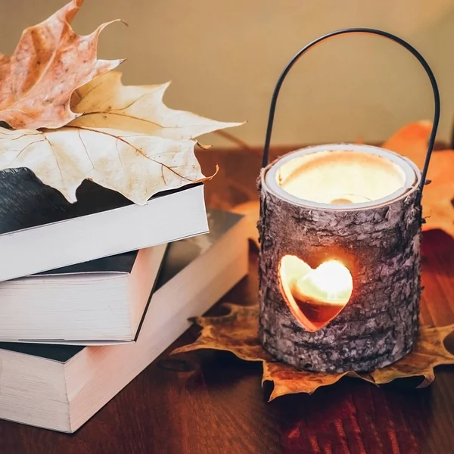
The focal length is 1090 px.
how long is the candle holder rim actually, not in the image
Answer in centimeters. Leave out the unit. Answer: 8.8
Set the gripper width for the metal wire handle: how wide is it in centimeters? Leave out the unit. Answer: 9.6
Whats the length of the birch log candle holder
Answer in centimeters. Leave out the unit. Answer: 18.8
need width of the birch log candle holder
Answer in centimeters. Leave out the unit. Answer: 8.6
